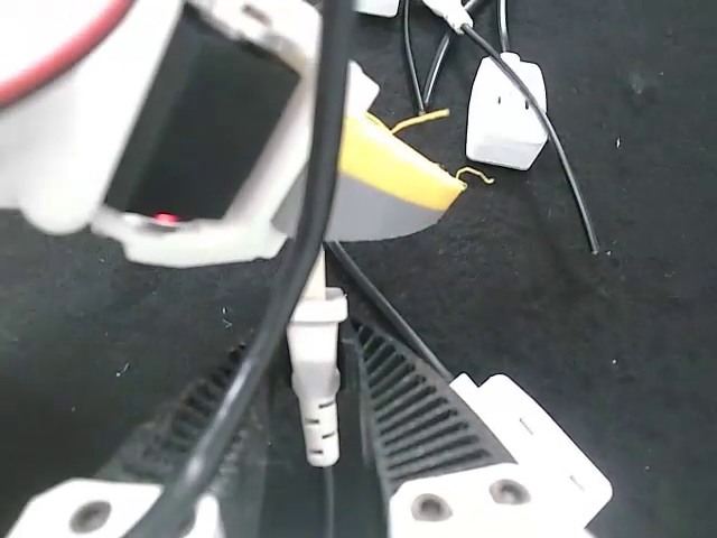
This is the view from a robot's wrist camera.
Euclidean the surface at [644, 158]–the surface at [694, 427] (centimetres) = 12
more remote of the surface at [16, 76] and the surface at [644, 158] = surface at [644, 158]
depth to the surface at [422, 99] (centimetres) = 24
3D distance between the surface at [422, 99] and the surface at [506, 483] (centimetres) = 19
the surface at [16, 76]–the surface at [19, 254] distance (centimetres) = 16
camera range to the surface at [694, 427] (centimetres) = 19
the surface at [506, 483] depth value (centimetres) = 8
